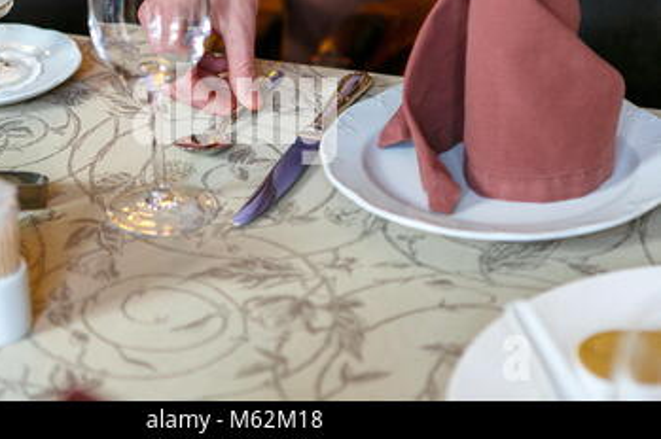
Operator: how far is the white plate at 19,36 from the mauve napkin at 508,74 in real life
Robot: Somewhere around 17.7 in.
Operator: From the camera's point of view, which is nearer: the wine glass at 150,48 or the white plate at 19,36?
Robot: The wine glass is closer.
